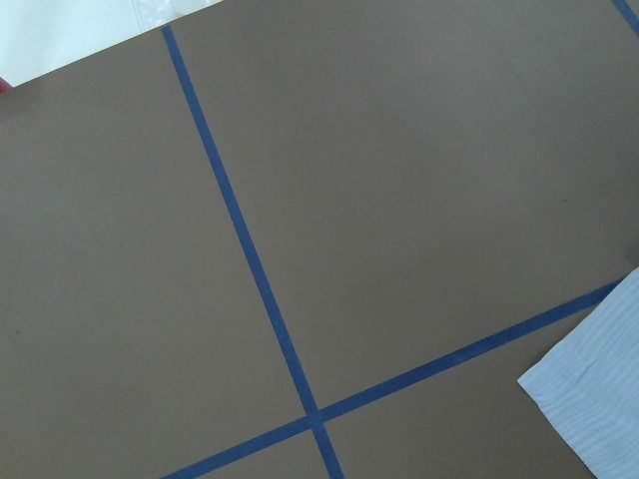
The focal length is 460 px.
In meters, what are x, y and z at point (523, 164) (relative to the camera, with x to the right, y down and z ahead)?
(0.172, -0.066, 0.392)

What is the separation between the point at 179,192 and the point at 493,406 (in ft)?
1.024

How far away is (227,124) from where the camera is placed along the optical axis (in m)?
0.427

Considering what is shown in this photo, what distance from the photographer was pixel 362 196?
15.64 inches

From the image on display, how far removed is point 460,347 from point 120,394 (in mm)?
272

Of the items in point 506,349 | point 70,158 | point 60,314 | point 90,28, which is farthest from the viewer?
point 90,28

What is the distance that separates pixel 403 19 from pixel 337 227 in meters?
0.213

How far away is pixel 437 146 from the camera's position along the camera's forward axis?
403 mm

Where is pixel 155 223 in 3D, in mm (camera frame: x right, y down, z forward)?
(-144, -17, 407)

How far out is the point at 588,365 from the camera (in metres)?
0.345

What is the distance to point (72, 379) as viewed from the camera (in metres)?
0.378

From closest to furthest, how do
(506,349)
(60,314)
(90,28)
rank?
(506,349) → (60,314) → (90,28)

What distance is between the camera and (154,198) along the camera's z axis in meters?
0.414

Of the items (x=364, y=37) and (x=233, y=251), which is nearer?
(x=233, y=251)

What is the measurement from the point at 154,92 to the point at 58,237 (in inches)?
6.30

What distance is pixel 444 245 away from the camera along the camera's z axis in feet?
1.246

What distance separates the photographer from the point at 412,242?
383mm

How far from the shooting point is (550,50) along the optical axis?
1.369 ft

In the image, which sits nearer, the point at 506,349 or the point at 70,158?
the point at 506,349

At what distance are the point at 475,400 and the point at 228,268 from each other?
0.221 metres

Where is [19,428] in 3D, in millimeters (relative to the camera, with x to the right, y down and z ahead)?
(-242, 150, 372)

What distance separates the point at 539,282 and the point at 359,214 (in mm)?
153

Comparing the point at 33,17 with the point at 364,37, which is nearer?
the point at 364,37
